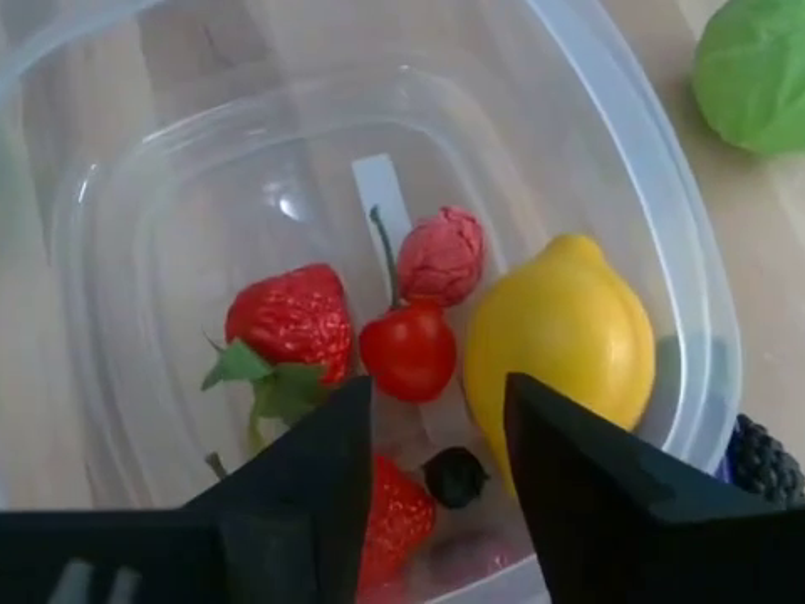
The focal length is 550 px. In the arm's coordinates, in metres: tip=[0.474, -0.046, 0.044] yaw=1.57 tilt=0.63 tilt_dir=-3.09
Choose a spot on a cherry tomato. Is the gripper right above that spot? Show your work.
Cherry tomato: pixel (410, 349)
Spot straight below the gripper: (439, 414)
Error right in the picture ≈ -0.007 m
Error up in the picture ≈ 0.013 m
Picture right, in the arm's axes = (cos(yaw), sin(yaw)) = (cos(1.57), sin(1.57)) = (0.001, 1.000)
Picture up, in the arm's axes = (-sin(yaw), cos(yaw)) = (-1.000, 0.001)
Move = error right × picture right + error up × picture up = -0.007 × (0.001, 1.000) + 0.013 × (-1.000, 0.001) = (-0.013, -0.007) m
New position = tip + move = (0.474, -0.046) + (-0.013, -0.007) = (0.461, -0.053) m
Length of the move = √((-0.013)² + (-0.007)²) = 0.015 m
Lined up (within 0.02 m)? 0.015 < 0.02, so yes
